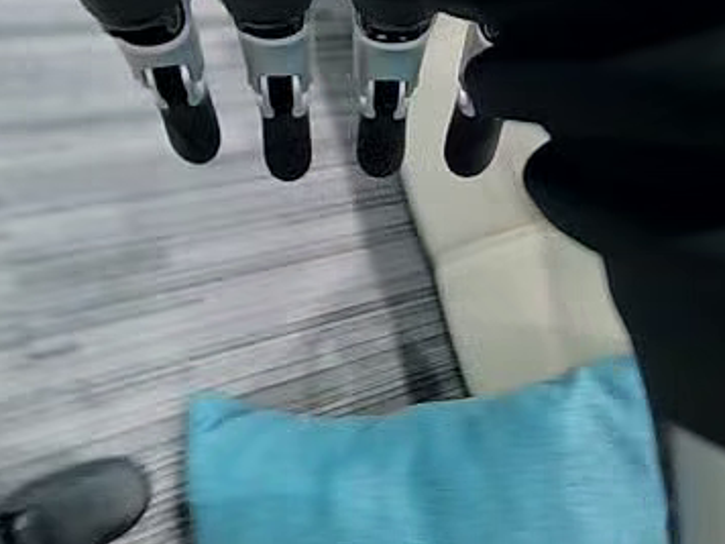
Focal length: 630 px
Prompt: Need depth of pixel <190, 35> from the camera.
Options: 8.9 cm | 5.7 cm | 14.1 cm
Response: 14.1 cm

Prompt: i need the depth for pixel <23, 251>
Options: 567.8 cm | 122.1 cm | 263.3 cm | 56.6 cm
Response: 56.6 cm

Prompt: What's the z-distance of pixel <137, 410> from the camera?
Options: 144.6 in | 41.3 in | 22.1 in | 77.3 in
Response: 22.1 in

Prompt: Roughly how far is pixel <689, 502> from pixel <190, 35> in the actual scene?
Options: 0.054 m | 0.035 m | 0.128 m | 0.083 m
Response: 0.128 m

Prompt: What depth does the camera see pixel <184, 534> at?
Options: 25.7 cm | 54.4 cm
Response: 54.4 cm

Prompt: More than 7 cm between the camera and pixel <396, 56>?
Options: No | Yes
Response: Yes

